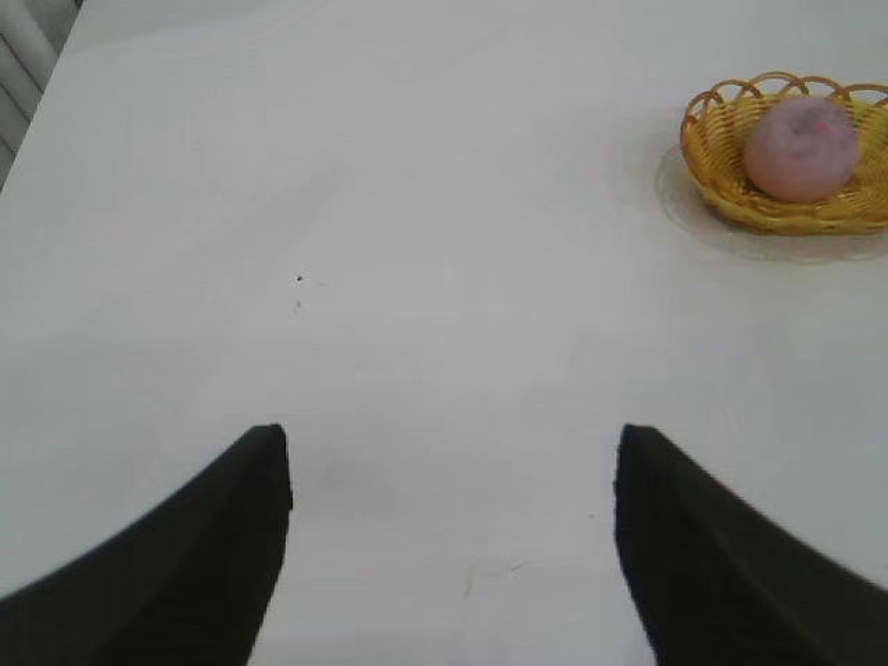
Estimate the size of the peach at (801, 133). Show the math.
Real size ≈ 5.7 cm
Edge pixels: (801, 96), (801, 201)
Size in pixels = 201 - 96 = 105 px
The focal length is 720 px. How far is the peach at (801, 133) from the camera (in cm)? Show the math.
Distance from the camera = focal length × real size / size in pixels = 720 × 5.7 / 105 = 39.1 cm
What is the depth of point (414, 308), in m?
0.372
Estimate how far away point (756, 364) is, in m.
0.349
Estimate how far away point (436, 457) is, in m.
0.323
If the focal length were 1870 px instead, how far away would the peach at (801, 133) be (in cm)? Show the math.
Distance from the camera = focal length × real size / size in pixels = 1870 × 5.7 / 105 = 101.5 cm
